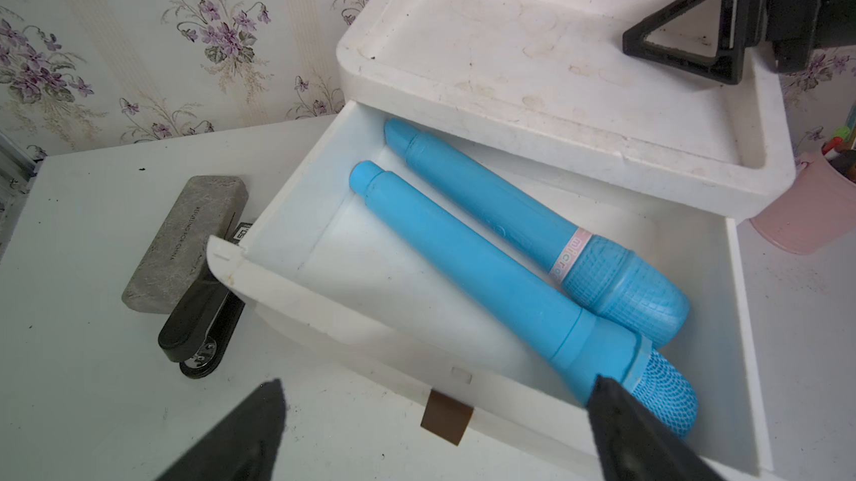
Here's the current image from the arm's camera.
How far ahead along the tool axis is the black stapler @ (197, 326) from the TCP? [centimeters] 16.2 centimeters
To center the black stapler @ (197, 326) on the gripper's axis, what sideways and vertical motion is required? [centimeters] Left by 21.6 centimeters / down by 13.8 centimeters
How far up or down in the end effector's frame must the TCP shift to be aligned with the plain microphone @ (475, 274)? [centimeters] Down by 3.6 centimeters
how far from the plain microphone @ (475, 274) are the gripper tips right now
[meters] 0.107 meters
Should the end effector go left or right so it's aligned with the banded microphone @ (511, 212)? Right
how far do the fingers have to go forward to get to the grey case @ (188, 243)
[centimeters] 25.2 centimeters
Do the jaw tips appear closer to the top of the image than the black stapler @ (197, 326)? No
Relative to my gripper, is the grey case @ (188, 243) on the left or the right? Left
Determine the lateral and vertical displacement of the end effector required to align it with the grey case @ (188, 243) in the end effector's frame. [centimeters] Left by 27.5 centimeters / down by 11.4 centimeters
